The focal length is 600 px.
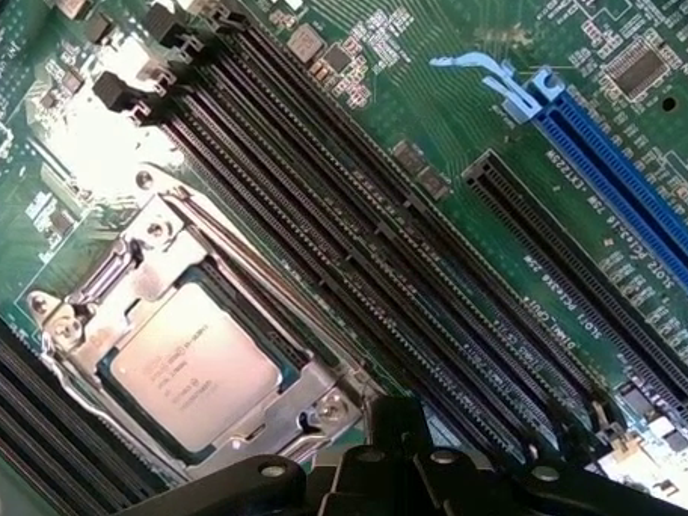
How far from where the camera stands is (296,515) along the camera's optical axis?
100 mm

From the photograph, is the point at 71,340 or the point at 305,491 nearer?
the point at 305,491

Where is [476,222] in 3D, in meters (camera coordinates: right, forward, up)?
(0.033, 0.148, 0.009)

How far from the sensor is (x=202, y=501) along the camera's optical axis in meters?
0.093

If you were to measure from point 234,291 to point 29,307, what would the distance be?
0.233 feet

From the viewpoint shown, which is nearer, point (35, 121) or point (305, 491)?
point (305, 491)

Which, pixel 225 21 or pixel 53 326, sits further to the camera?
pixel 53 326

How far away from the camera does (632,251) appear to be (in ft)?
0.466

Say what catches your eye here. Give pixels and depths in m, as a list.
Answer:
- cpu [187,364]: 0.167 m
- green motherboard [465,91]: 0.141 m

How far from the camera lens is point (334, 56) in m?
0.144

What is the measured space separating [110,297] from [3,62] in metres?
0.072

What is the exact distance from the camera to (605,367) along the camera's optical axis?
0.150 meters

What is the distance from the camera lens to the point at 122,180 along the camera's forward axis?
0.165m

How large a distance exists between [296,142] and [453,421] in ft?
0.277

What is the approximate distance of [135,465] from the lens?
0.621ft

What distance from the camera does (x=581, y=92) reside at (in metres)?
0.135

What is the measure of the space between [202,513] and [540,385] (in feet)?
0.312

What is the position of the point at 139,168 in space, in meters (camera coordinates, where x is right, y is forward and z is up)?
(-0.056, 0.163, 0.025)
